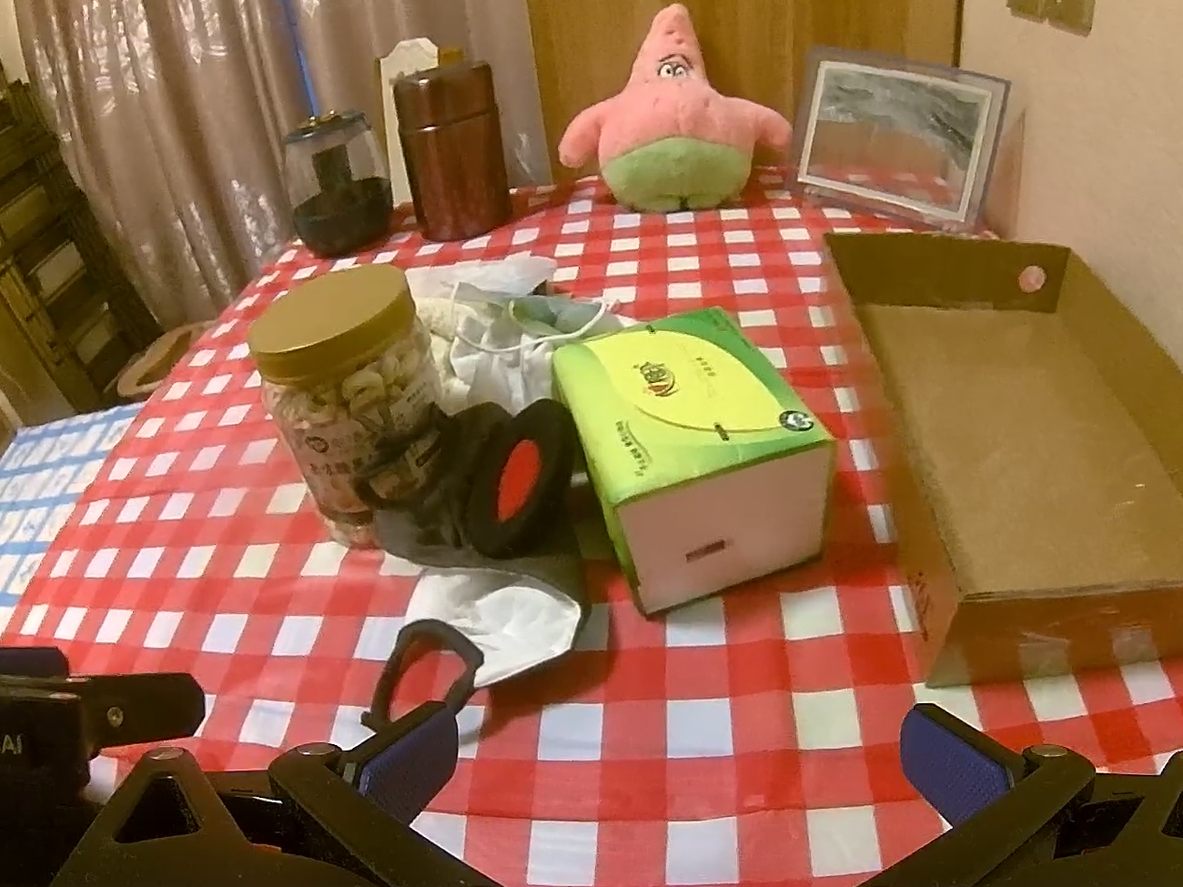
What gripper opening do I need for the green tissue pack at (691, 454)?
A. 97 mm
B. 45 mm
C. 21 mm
A
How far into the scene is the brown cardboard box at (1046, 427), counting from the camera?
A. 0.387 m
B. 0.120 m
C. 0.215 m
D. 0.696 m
A
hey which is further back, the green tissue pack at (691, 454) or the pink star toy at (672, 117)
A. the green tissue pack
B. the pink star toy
B
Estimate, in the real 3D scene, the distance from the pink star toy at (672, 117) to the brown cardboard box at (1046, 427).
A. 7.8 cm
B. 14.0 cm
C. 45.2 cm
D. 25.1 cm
C
